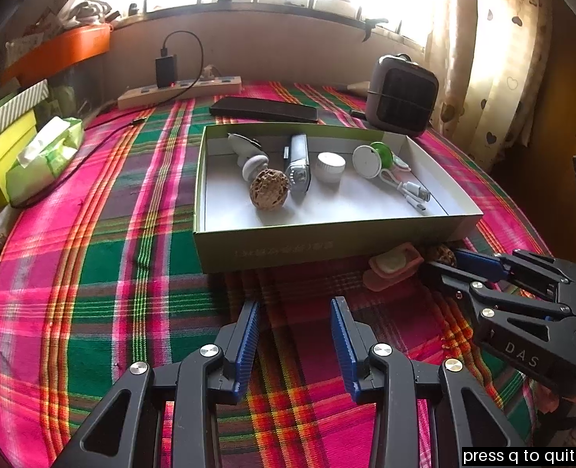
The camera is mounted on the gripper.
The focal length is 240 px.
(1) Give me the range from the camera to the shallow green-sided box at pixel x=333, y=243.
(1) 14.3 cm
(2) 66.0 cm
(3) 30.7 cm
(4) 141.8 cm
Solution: (1)
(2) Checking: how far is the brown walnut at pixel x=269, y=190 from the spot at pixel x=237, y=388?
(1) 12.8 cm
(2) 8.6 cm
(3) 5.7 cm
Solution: (1)
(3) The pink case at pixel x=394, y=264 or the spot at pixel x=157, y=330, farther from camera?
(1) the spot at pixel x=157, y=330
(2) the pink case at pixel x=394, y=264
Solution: (2)
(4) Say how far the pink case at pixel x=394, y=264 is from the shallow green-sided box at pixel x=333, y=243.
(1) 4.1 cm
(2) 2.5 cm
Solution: (1)
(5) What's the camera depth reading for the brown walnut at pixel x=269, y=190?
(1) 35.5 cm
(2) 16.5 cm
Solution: (2)
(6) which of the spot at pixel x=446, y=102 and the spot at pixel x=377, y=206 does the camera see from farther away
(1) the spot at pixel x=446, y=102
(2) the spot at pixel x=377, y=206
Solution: (1)
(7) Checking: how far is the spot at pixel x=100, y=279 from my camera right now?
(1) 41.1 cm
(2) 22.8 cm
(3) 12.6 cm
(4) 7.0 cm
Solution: (3)
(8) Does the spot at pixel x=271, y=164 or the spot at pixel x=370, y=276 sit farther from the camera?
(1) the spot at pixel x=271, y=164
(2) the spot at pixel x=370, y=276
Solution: (1)
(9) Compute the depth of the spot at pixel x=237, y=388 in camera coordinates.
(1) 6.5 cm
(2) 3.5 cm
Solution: (1)
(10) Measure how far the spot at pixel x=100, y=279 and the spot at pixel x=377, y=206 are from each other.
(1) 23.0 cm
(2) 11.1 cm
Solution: (1)
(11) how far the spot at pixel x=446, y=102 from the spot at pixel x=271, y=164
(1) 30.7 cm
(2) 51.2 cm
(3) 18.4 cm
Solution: (2)
